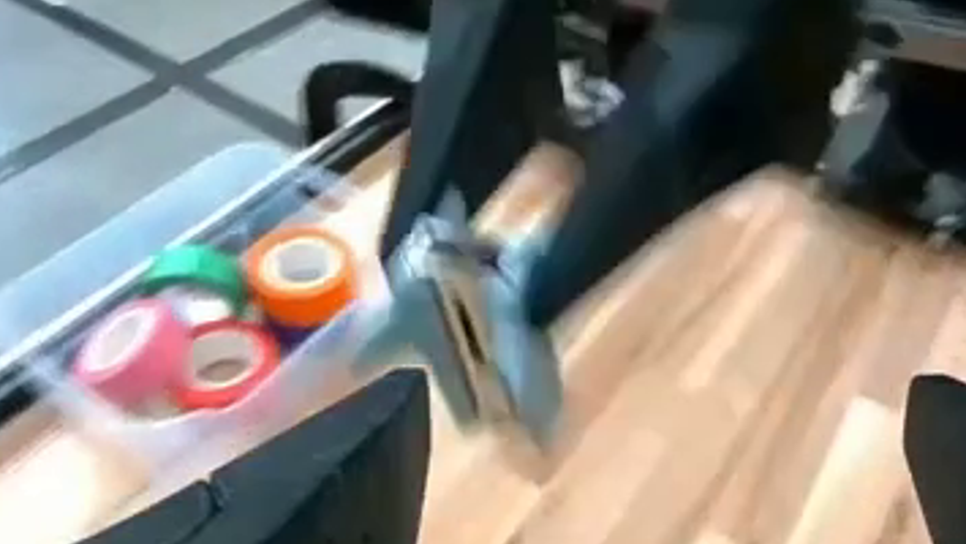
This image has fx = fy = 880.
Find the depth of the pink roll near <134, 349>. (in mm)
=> about 488 millimetres
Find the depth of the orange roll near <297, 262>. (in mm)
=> about 552 millimetres
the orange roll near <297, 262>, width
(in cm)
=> about 6.2 centimetres
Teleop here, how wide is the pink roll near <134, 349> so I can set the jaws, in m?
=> about 0.057 metres
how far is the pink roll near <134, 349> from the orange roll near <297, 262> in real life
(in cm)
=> about 10.7 centimetres
